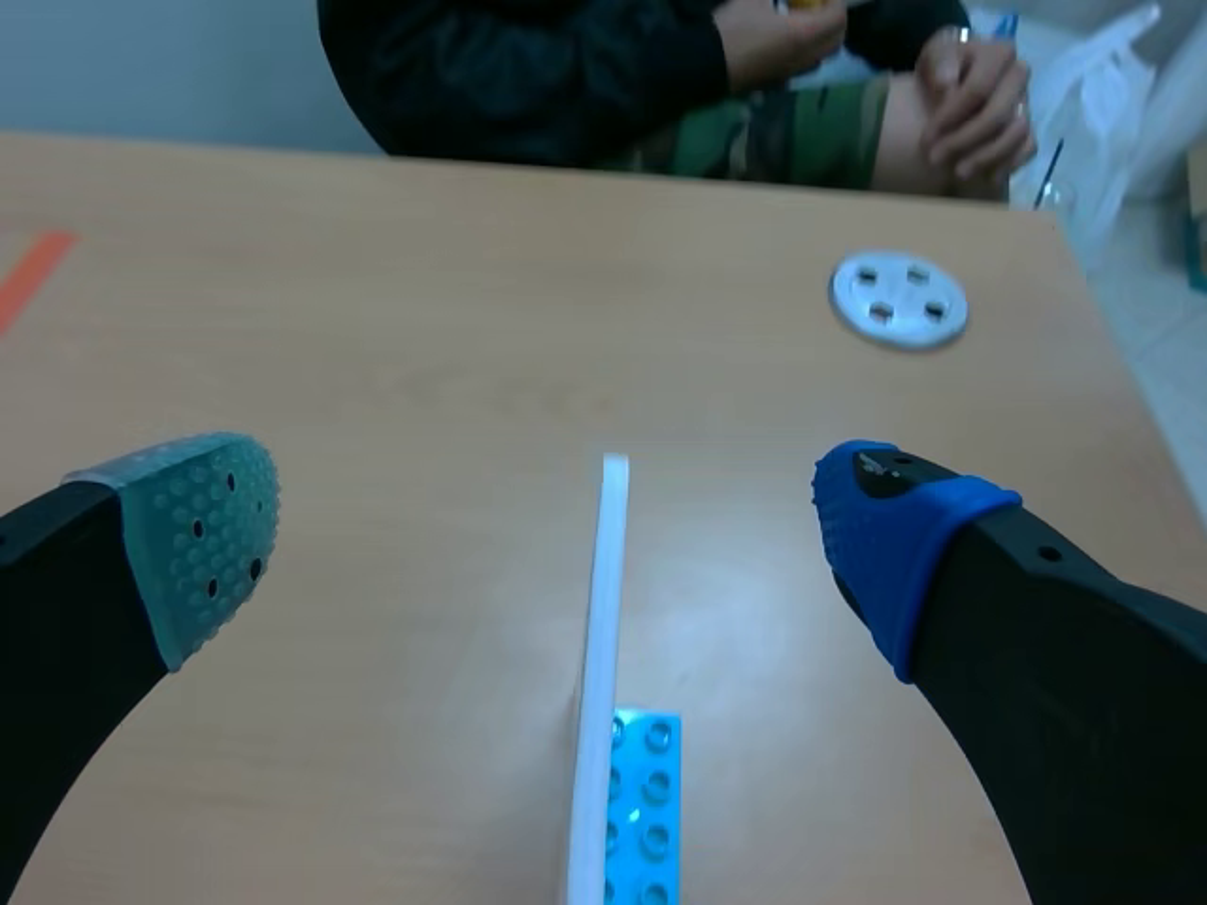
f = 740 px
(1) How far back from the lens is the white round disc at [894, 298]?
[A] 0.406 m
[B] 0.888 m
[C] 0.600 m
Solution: A
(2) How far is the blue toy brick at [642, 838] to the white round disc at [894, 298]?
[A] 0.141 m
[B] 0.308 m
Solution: B
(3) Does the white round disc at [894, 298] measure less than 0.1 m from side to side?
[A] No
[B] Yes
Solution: B
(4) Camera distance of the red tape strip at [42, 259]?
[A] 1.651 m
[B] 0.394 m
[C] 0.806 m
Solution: B
